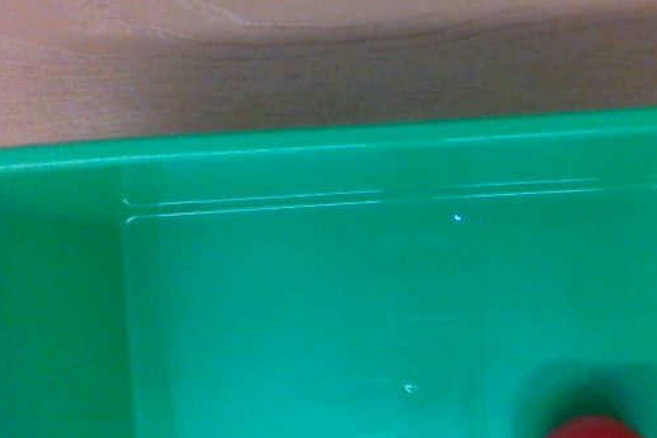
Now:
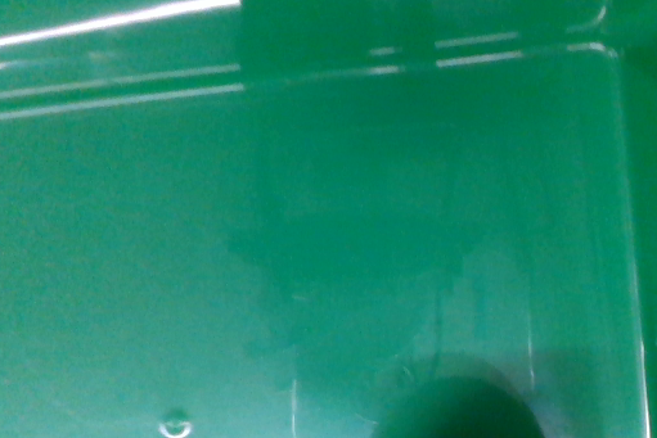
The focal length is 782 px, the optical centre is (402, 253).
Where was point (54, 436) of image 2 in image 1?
[344, 385]
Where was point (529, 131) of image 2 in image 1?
[631, 234]
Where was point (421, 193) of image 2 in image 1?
[565, 265]
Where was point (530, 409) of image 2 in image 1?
[621, 399]
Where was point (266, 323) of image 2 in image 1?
[469, 332]
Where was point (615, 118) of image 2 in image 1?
out of view
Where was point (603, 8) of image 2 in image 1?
out of view
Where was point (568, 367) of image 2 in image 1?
[646, 376]
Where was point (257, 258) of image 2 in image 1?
[468, 294]
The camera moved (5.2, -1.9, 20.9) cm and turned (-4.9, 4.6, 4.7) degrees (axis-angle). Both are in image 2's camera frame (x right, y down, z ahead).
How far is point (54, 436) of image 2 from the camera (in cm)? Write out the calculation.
Same point in image 1: (344, 385)
Lens distortion: small
Corrected for the turn = (344, 385) rotated by (4.9, -4.6, -4.7) degrees = (290, 325)
Parallax in x = 290 − 54 = 236 px
Pixels from centre = 290 − 402 = -112 px
Depth = (focal length × move right − pixels from centre × move ahead) ÷ parallax = (782 × 5.2 − (-112) × 20.9) ÷ 236 = (4066.4 − (-2340.8)) ÷ 236 = 6407.2 ÷ 236 = 27.1 cm
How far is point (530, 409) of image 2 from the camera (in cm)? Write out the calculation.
Same point in image 1: (621, 399)
Lens distortion: small
Corrected for the turn = (621, 399) rotated by (4.9, -4.6, -4.7) degrees = (561, 313)
Parallax in y = 313 − 409 = -96 px
Pixels from centre = 313 − 253 = 60 px
Depth = (focal length × move down − pixels from centre × move ahead) ÷ parallax = (782 × (-1.9) − 60 × 20.9) ÷ (-96) = (-1485.8 − 1254) ÷ (-96) = -2739.8 ÷ (-96) = 28.5 cm
